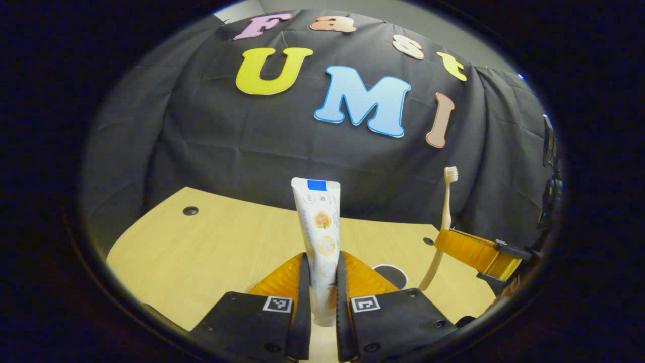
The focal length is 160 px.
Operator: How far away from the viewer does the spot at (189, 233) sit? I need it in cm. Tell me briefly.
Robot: The camera is 29.9 centimeters from the spot at (189, 233).
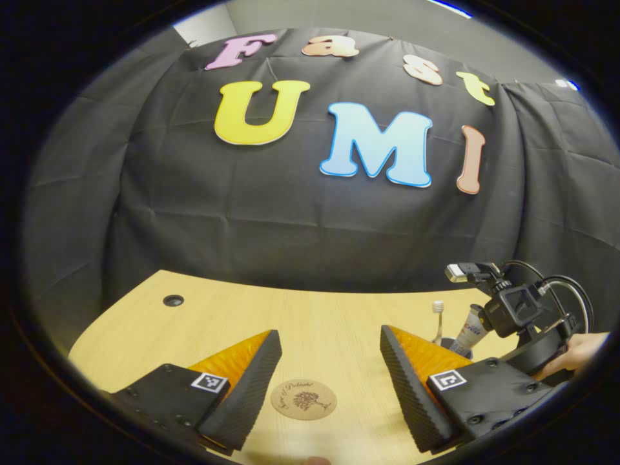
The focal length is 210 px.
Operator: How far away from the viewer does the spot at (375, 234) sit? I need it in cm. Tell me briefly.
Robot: The camera is 64.6 centimeters from the spot at (375, 234).
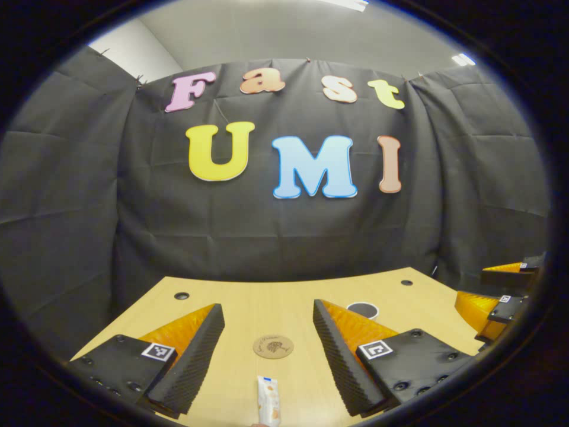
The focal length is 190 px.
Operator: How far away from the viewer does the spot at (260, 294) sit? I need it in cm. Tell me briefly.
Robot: The camera is 59.4 centimeters from the spot at (260, 294).
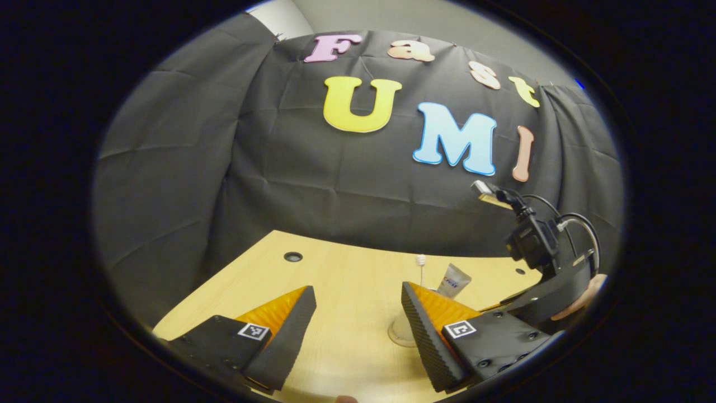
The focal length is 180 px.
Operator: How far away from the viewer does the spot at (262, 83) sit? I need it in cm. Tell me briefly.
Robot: The camera is 58.1 centimeters from the spot at (262, 83).
